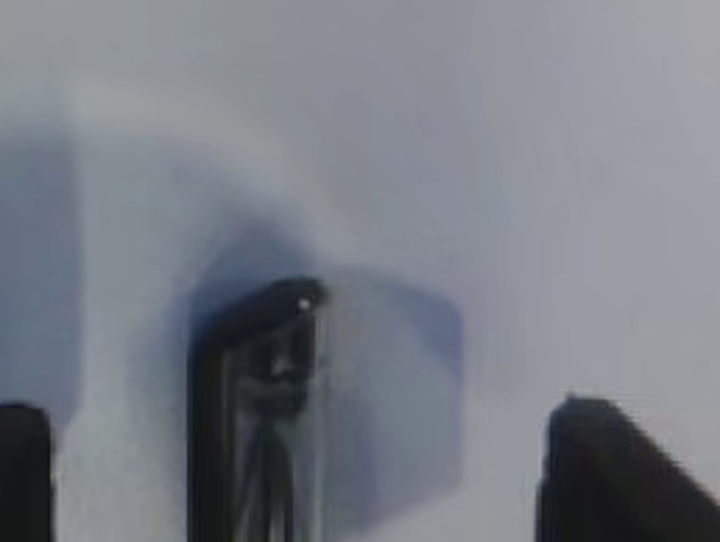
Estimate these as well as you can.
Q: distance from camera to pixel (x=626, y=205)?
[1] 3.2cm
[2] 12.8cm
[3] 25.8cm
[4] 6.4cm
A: [2]
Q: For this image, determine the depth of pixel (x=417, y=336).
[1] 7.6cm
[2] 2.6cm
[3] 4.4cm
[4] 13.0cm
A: [4]
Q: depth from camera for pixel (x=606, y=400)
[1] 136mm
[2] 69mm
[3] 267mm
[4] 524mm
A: [1]
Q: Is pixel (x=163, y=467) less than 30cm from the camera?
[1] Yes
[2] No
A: [1]
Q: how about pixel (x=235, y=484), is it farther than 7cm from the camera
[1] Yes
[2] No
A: [1]
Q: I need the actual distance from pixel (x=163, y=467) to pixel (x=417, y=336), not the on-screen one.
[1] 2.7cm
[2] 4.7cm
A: [1]
